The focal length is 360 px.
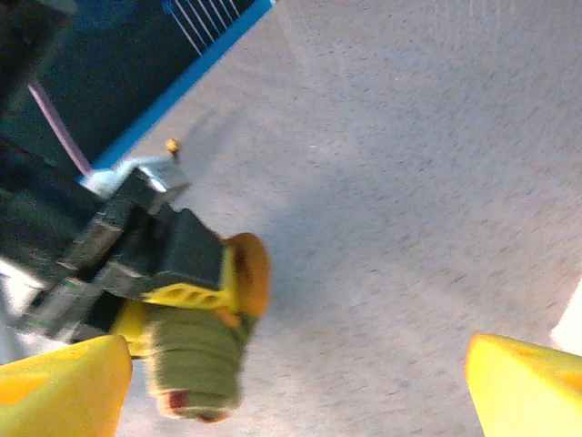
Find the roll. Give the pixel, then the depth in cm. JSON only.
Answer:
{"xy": [195, 363], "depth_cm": 18.2}

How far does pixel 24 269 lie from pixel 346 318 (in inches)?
8.69

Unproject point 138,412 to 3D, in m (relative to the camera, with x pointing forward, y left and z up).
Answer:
(0.324, 0.141, -0.175)

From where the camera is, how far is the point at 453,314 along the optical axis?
0.263 m

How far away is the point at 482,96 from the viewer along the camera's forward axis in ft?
1.155

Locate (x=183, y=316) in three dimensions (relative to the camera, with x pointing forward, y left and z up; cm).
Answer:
(19.3, 5.9, -5.1)

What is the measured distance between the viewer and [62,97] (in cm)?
55.4

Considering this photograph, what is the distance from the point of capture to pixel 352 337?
0.283m

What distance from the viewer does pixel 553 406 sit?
0.064 meters

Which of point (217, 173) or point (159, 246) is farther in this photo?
point (217, 173)

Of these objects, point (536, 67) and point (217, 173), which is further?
point (217, 173)

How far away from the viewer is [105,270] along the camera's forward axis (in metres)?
0.162

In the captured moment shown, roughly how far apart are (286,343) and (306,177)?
0.176 meters

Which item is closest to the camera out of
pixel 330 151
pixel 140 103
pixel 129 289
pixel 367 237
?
pixel 129 289

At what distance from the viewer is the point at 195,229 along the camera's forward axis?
0.207 metres

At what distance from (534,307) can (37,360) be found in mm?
281

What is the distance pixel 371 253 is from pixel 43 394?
27.6cm

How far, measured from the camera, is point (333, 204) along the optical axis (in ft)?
1.173
